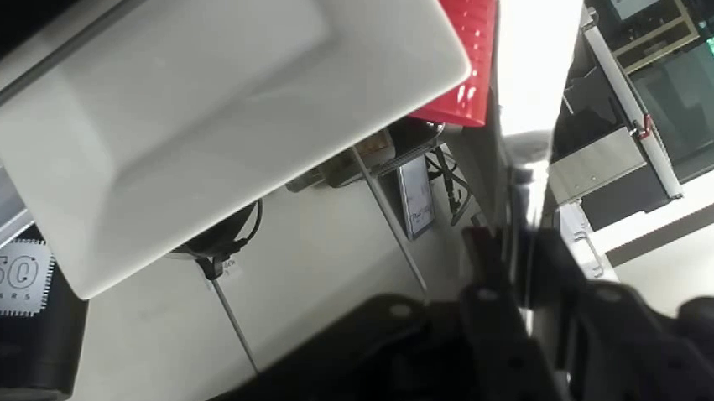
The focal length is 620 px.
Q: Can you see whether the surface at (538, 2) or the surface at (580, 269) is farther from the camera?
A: The surface at (580, 269).
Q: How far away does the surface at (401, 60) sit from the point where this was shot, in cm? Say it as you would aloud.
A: Twenty-one centimetres.
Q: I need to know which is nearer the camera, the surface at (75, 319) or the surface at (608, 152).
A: The surface at (75, 319).
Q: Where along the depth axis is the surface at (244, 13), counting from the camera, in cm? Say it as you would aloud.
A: Twenty-three centimetres.
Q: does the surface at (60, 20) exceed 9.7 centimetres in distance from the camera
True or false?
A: True.
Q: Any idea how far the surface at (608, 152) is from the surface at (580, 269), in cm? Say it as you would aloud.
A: One hundred fifty-one centimetres.
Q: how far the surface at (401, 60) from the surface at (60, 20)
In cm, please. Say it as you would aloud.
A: Thirteen centimetres.
